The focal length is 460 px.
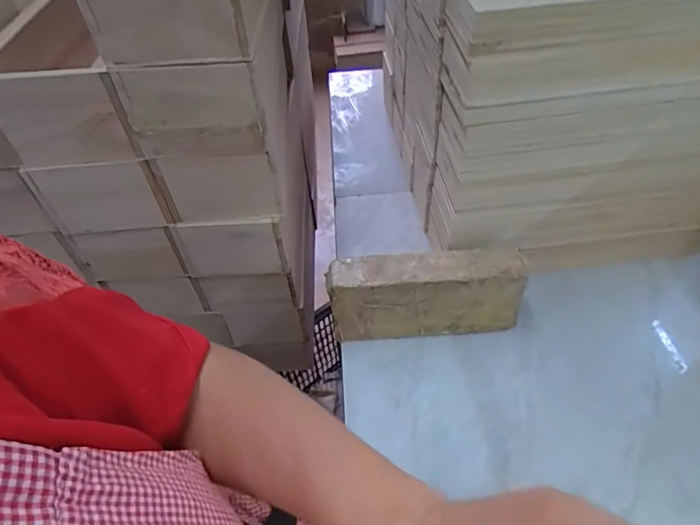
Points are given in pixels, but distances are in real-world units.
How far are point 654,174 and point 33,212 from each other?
65.9 cm

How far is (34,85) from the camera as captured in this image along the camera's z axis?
38.5 cm

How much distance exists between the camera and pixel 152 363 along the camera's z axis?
0.261 meters

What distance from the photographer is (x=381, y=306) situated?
0.507 m

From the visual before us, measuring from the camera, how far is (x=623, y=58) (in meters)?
0.387

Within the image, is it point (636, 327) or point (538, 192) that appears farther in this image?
point (636, 327)

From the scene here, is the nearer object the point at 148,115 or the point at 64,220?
the point at 148,115

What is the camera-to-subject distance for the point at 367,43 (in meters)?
2.222

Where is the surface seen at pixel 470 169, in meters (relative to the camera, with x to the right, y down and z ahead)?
(0.117, -0.090, 0.449)

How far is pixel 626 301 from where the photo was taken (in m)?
0.561

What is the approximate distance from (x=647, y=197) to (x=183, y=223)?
0.519 meters

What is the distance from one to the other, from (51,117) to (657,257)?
2.248 feet

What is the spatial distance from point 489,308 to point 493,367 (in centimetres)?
6.7

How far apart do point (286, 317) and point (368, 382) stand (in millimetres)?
205

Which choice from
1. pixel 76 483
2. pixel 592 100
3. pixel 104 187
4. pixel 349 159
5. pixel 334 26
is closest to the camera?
pixel 76 483

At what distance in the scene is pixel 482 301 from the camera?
50.9 cm

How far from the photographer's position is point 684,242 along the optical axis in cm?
57.2

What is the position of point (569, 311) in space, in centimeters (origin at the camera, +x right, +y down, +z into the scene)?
(26.5, 5.9, 56.2)

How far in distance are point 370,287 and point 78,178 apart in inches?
12.37

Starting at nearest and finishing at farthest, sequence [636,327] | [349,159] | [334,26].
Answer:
[636,327]
[349,159]
[334,26]

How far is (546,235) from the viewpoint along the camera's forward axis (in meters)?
0.538

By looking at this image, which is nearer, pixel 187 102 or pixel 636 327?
pixel 187 102

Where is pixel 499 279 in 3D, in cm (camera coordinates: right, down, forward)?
(15.6, 1.8, 48.5)
